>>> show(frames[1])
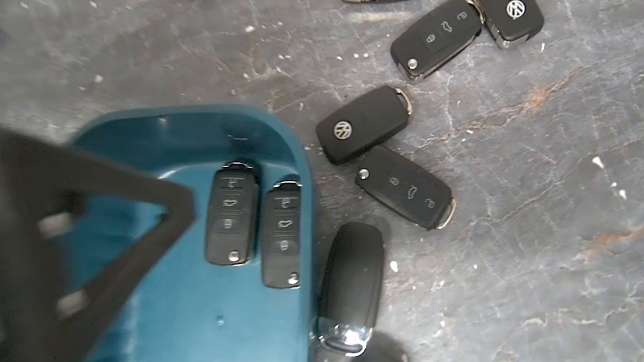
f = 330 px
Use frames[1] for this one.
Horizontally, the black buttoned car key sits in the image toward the right.
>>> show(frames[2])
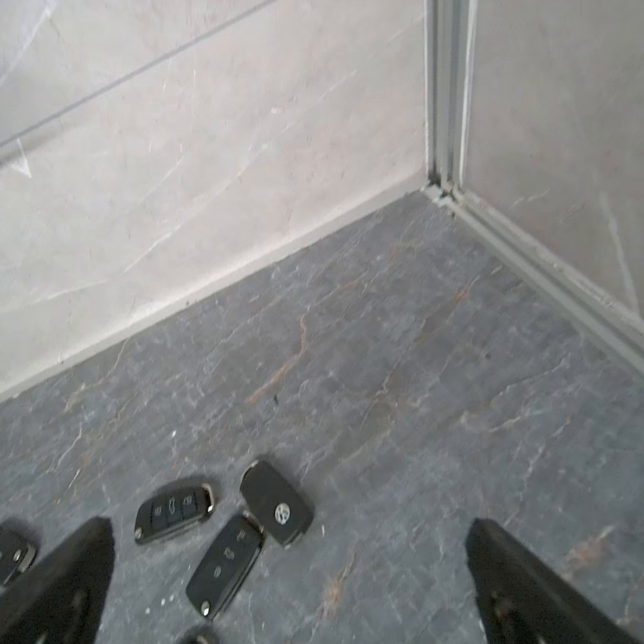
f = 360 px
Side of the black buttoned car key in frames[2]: left.
